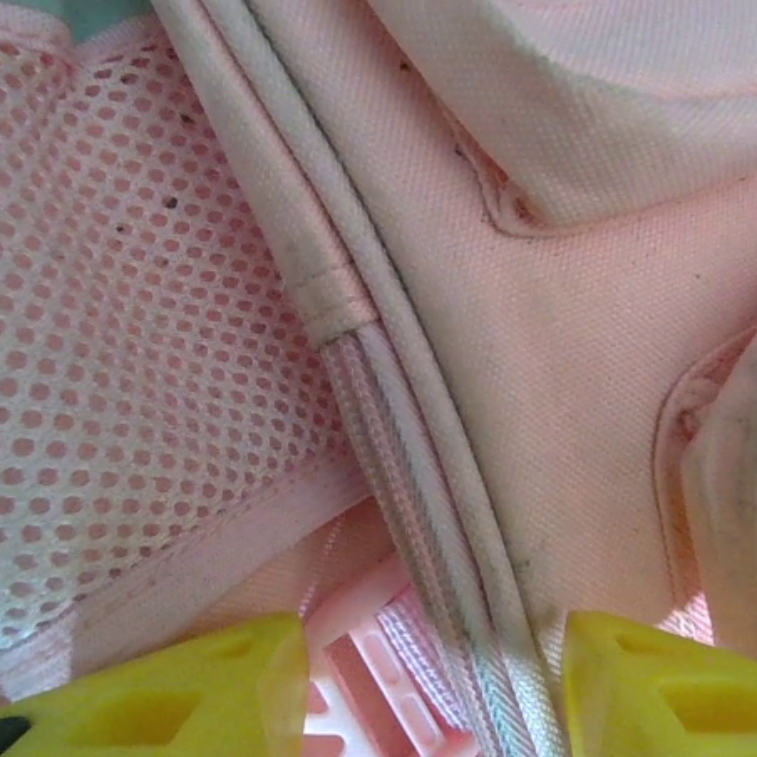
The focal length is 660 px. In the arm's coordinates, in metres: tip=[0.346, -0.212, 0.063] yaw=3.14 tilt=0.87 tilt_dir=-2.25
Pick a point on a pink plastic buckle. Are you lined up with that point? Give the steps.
Pink plastic buckle: pixel (372, 704)
Spot straight below the gripper: (433, 646)
Error right in the picture ≈ -0.004 m
Error up in the picture ≈ -0.009 m
Picture right, in the arm's axes = (cos(yaw), sin(yaw)) = (cos(3.14), sin(3.14)) = (-1.000, 0.002)
Picture up, in the arm's axes = (-sin(yaw), cos(yaw)) = (-0.002, -1.000)
Move = error right × picture right + error up × picture up = -0.004 × (-1.000, 0.002) + (-0.009) × (-0.002, -1.000) = (0.004, 0.009) m
New position = tip + move = (0.346, -0.212) + (0.004, 0.009) = (0.350, -0.203) m
Length of the move = √(0.004² + 0.009²) = 0.010 m
Lined up (within 0.02 m)? 0.010 < 0.02, so yes
